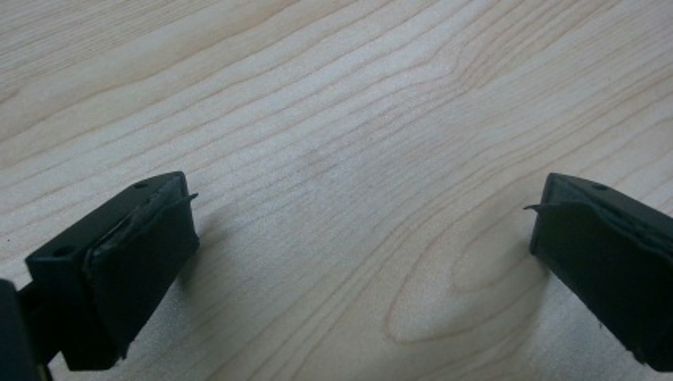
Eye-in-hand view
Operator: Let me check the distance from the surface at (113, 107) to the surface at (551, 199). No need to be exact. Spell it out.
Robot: Five inches.
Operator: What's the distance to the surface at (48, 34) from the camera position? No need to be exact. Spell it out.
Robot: Five inches.
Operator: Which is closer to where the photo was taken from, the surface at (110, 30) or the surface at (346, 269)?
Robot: The surface at (346, 269).
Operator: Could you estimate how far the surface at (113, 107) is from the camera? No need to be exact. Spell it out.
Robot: Four inches.
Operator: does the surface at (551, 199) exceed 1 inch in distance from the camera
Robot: Yes.
